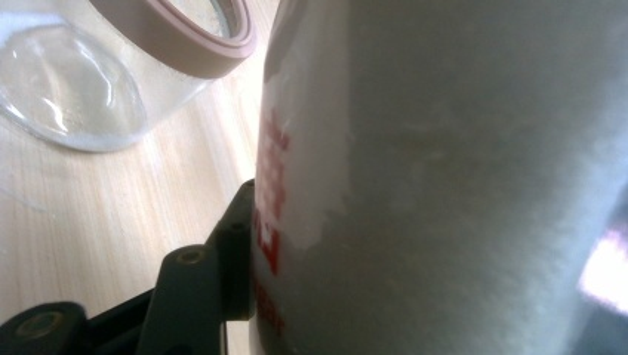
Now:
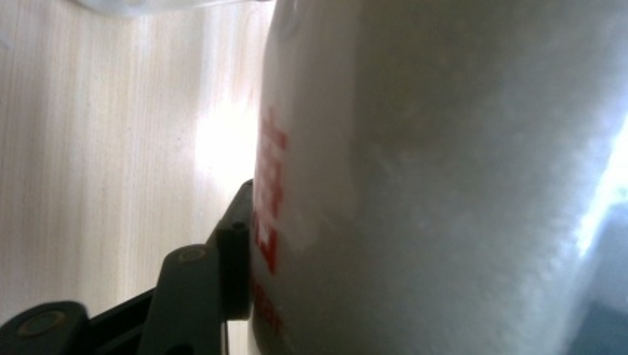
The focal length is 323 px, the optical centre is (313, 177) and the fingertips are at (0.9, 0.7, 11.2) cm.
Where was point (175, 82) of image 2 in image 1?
[193, 179]
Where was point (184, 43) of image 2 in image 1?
[189, 144]
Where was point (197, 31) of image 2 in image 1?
[197, 129]
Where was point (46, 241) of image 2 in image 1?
out of view
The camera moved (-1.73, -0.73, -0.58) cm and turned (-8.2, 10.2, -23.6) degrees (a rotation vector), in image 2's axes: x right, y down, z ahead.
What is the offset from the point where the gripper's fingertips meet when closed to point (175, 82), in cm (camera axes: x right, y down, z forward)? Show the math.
Match in image 1: (193, 179)
Lens distortion: small
Without the rotation = (193, 179) rotated by (8.2, -10.2, 23.6) degrees = (141, 65)
Shift in x = 141 − 175 = -34 px
Pixels from centre = 141 − 313 = -172 px
Depth = (focal length × move right − pixels from centre × move ahead) / shift = (323 × (-1.73) − (-172) × (-0.58)) / (-34) = (-558.79 − 99.76) / (-34) = -658.55 / (-34) = 19.4 cm
Right of the camera = (x − centre x) × depth / focal length = (175 − 313) × 19.4 / 323 = -8.3 cm
Down from the camera = (y − centre y) × depth / focal length = (82 − 177) × 19.4 / 323 = -5.7 cm
From the fingertips = (right, down, depth) − fingertips = (-8.3, -5.7, 19.4) − (0.9, 0.7, 11.2) = (-9.2, -6.4, 8.2) cm
Would closing now pinch that exact spot? no
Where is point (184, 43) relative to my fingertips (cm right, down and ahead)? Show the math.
Match in image 1: (189, 144)
Lens distortion: small
Without the rotation = (189, 144) rotated by (8.2, -10.2, 23.6) degrees = (150, 26)
Shift in x = 150 − 184 = -34 px
Pixels from centre = 150 − 313 = -163 px
Depth = (focal length × move right − pixels from centre × move ahead) / shift = (323 × (-1.73) − (-163) × (-0.58)) / (-34) = (-558.79 − 94.54) / (-34) = -653.33 / (-34) = 19.2 cm
Right of the camera = (x − centre x) × depth / focal length = (184 − 313) × 19.2 / 323 = -7.7 cm
Down from the camera = (y − centre y) × depth / focal length = (43 − 177) × 19.2 / 323 = -8.0 cm
From the fingertips = (right, down, depth) − fingertips = (-7.7, -8.0, 19.2) − (0.9, 0.7, 11.2) = (-8.6, -8.7, 8.0) cm
Would closing now pinch that exact spot? no
